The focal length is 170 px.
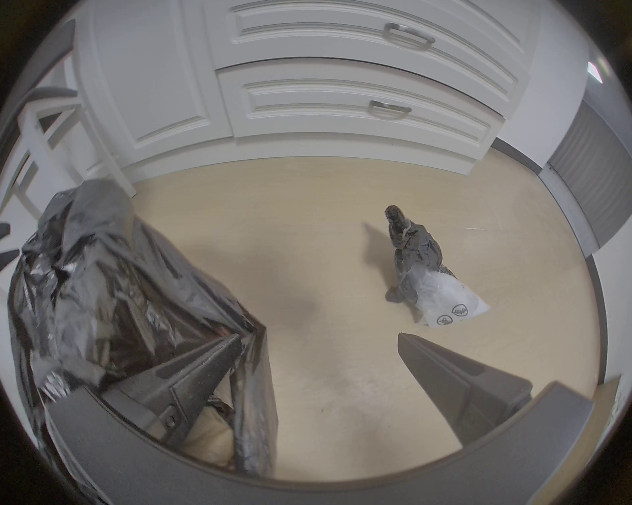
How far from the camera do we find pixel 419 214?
0.37 meters

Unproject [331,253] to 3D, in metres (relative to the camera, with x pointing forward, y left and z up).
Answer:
(0.312, -0.028, -0.001)

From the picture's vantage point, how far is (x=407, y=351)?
0.266ft

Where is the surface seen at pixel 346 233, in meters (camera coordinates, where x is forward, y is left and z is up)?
(0.334, -0.061, 0.038)

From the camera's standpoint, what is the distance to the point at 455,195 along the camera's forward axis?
0.42 metres

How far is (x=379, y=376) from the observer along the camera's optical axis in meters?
0.21

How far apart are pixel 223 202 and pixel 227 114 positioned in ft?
0.75

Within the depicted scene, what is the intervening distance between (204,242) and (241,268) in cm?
11.3

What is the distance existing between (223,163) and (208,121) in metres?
0.14

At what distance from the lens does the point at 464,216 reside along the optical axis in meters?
0.38

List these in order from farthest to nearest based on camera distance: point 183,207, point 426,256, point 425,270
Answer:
point 183,207 → point 425,270 → point 426,256

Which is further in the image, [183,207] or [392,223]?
[183,207]

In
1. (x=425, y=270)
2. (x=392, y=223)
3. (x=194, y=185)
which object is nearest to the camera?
(x=425, y=270)

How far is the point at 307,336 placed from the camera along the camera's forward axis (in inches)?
9.57

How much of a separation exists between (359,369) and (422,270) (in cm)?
17.4

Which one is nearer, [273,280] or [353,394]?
[353,394]

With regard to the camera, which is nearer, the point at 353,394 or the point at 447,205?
the point at 353,394

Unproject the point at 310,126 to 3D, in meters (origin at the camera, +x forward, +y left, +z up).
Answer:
(0.372, 0.013, 0.320)

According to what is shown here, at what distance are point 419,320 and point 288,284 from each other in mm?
227

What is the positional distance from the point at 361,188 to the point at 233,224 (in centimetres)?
31.3

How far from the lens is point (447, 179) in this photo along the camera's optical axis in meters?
0.46

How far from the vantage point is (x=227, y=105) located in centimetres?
29.8

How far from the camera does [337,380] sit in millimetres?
212
